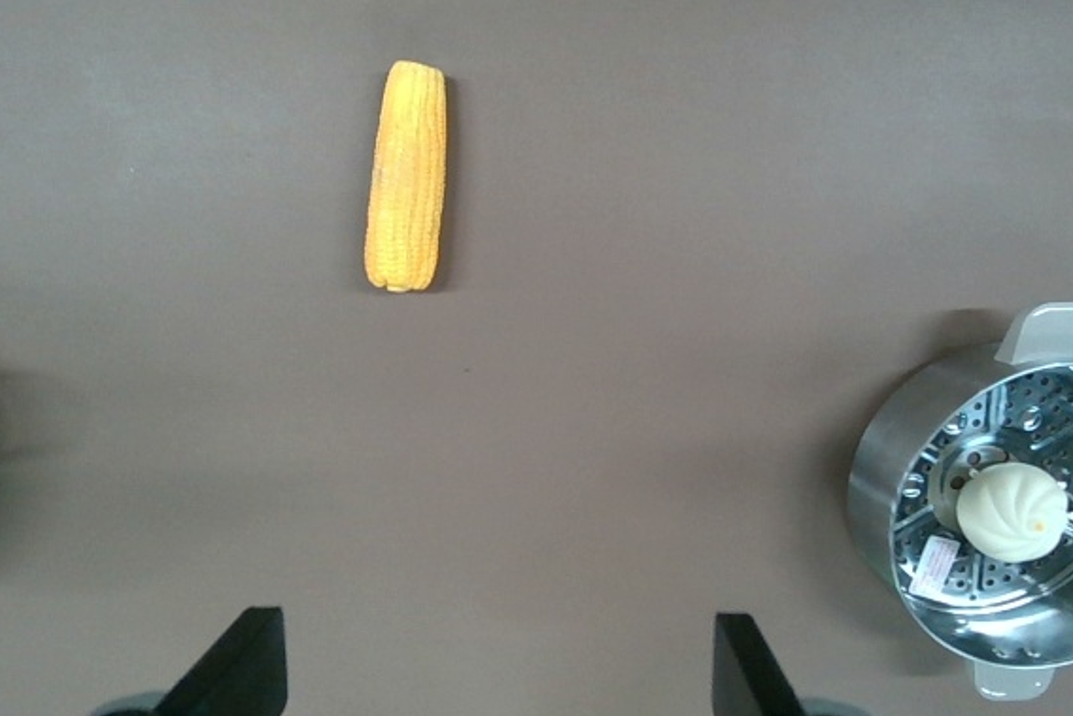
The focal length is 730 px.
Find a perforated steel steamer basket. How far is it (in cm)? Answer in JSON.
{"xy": [888, 495], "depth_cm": 52.6}
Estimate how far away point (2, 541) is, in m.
0.59
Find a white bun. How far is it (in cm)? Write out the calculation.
Pixel: (1015, 509)
Edge pixels: (1012, 463), (1012, 563)
Size in pixels = 563 - 463 = 100 px
True size ≈ 7.9 cm
Depth = focal length * true size / size in pixels = 730 * 7.9 / 100 = 57.7 cm
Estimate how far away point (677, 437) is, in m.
0.58
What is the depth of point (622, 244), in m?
0.55
